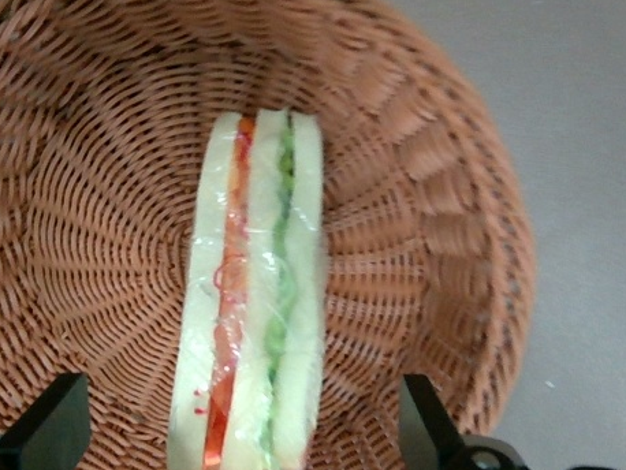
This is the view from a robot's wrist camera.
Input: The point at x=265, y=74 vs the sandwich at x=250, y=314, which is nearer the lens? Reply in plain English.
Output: Closer: the sandwich at x=250, y=314
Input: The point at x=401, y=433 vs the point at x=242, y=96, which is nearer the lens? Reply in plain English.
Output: Closer: the point at x=401, y=433
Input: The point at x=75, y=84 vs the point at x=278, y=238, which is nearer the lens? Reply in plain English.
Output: Closer: the point at x=278, y=238
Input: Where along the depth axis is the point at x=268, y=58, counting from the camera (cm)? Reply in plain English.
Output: Somewhere near 25.2 cm.
